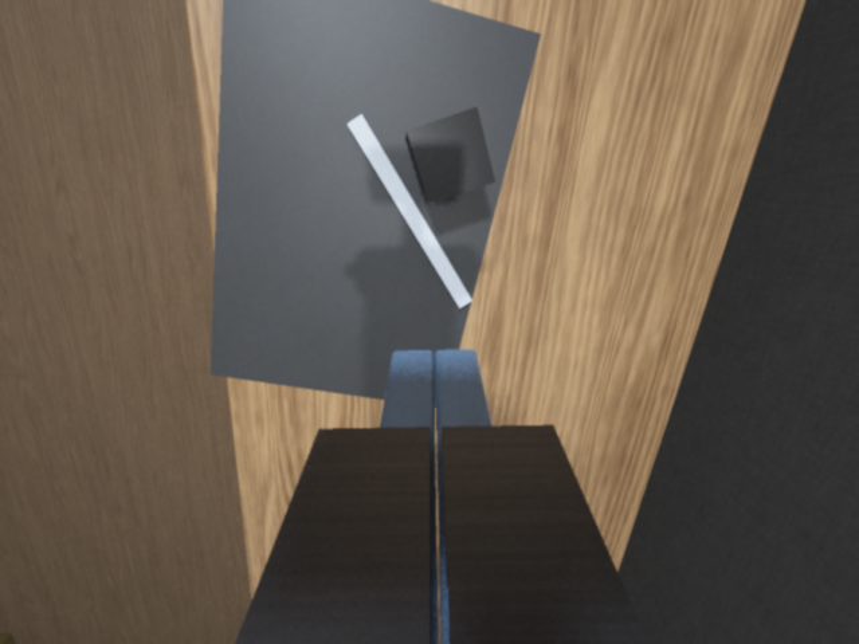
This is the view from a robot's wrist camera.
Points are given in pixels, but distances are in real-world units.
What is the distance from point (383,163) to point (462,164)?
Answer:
0.080m
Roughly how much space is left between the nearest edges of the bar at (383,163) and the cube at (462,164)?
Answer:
0.009m
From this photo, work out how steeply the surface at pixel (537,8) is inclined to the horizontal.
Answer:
0°
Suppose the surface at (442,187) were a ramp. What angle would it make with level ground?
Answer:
0°
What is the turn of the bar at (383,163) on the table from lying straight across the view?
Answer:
59°
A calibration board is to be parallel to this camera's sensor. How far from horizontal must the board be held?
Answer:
20°
